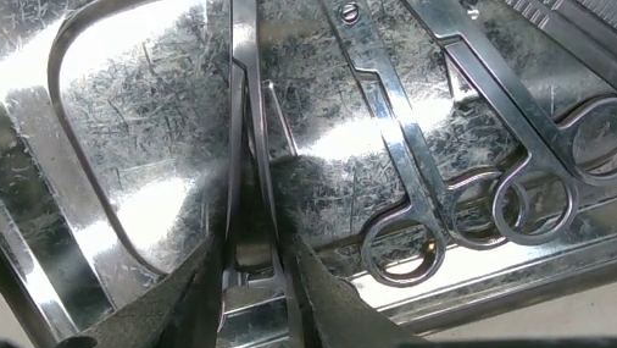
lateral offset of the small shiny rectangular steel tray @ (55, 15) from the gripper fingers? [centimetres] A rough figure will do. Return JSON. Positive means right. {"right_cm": -5}
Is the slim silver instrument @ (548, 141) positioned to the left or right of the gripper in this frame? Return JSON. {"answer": "right"}
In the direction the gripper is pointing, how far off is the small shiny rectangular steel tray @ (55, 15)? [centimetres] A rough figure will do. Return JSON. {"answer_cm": 2}
